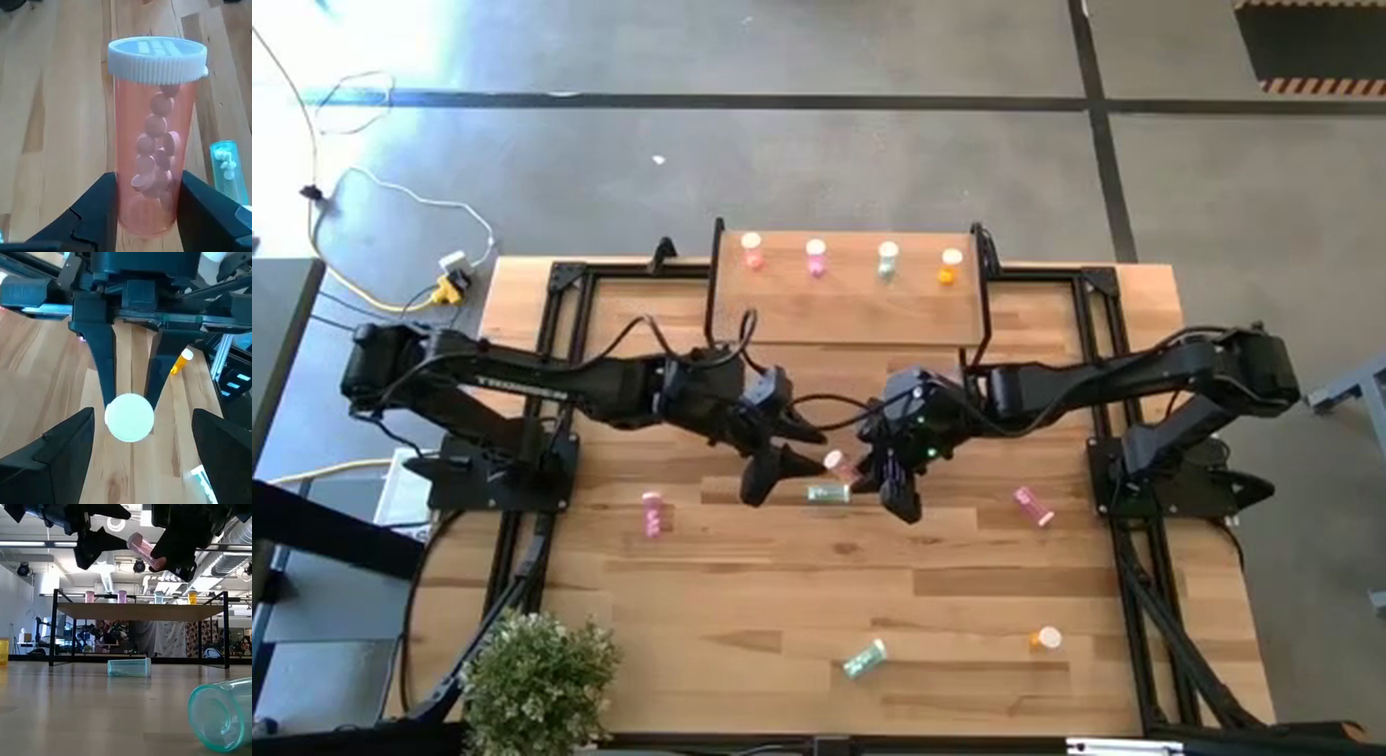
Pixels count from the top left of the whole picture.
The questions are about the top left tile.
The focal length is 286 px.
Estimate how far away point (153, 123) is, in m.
0.081
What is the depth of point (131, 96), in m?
0.079
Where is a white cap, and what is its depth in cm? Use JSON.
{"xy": [158, 60], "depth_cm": 7.1}
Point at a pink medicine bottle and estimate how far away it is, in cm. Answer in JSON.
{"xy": [155, 143], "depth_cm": 8.4}
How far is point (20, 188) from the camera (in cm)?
32.9
